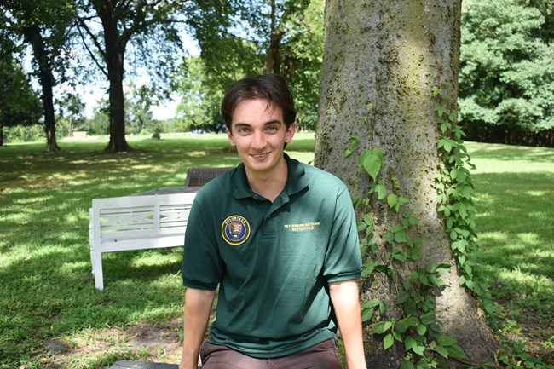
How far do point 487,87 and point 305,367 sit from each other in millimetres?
36502

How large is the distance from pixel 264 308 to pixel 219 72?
2590cm

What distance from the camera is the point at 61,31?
1981 cm

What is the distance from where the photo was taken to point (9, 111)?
33.5 metres

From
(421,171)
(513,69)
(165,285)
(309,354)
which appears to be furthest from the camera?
(513,69)

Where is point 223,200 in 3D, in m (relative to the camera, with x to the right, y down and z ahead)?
(-0.21, 0.06, 2.16)

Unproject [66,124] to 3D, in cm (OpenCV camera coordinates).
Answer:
(-2883, -815, 7506)

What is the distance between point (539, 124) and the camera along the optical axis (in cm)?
3262

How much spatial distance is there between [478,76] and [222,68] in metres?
17.8

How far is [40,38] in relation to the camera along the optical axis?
21125mm

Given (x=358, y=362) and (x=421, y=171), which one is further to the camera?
(x=421, y=171)

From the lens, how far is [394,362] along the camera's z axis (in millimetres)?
3119

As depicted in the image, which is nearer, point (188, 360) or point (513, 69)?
point (188, 360)

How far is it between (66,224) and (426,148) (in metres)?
7.06

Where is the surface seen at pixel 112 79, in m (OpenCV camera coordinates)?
(-7.76, -4.93, 25.83)

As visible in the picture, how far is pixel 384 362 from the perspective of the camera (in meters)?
3.12

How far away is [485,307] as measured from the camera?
347 cm

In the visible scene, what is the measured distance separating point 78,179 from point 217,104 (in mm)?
42526

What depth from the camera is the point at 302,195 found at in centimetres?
216

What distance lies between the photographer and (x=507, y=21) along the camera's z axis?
33562mm

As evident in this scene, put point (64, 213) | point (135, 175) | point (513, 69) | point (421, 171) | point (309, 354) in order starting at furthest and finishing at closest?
point (513, 69)
point (135, 175)
point (64, 213)
point (421, 171)
point (309, 354)

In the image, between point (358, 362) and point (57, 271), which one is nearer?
point (358, 362)

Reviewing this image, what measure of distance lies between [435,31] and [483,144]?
1307 inches
